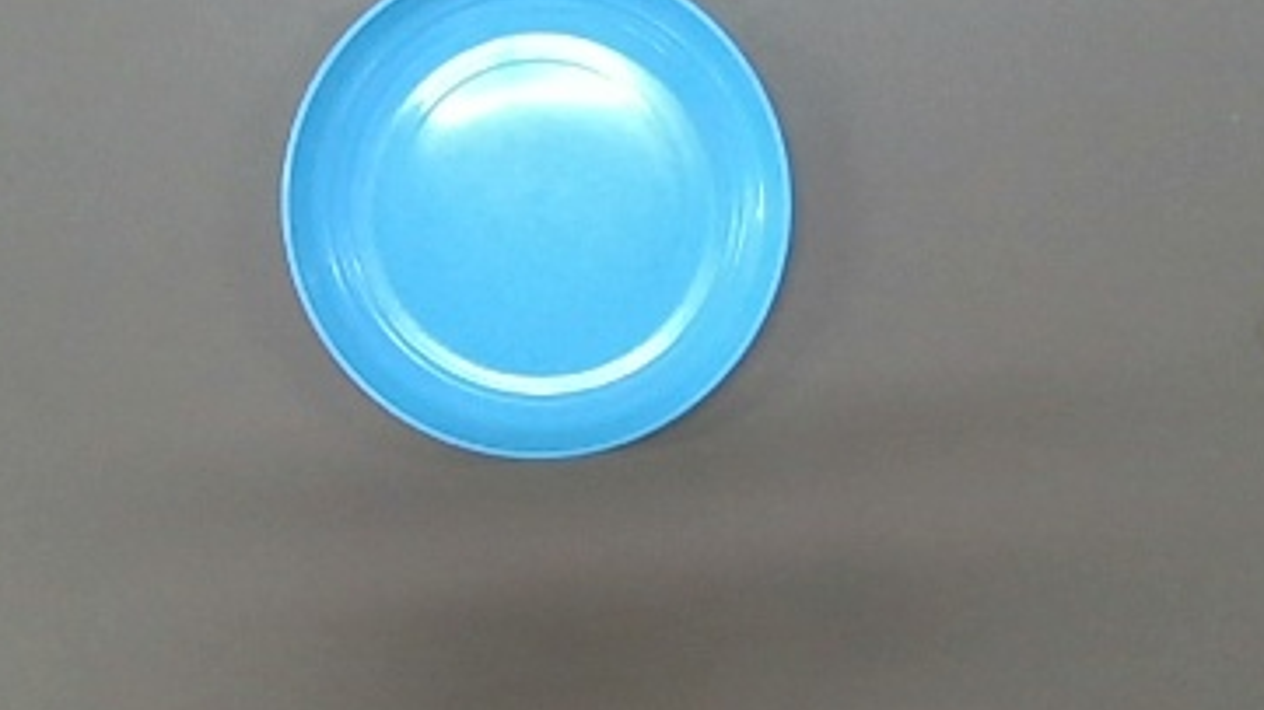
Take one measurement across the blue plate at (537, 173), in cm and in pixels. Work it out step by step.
Real span ≈ 19.6 cm
Edge pixels: (285, 204), (789, 204)
Span in pixels = 789 - 285 = 504 px
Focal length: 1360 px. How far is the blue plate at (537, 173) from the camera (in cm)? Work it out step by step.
Distance from the camera = focal length × real span / span in pixels = 1360 × 19.6 / 504 = 52.9 cm
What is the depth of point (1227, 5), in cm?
52.9
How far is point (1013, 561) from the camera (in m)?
0.559
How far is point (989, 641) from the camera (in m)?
0.563
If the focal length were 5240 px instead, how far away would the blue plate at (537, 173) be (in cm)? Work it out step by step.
Distance from the camera = focal length × real span / span in pixels = 5240 × 19.6 / 504 = 203.8 cm
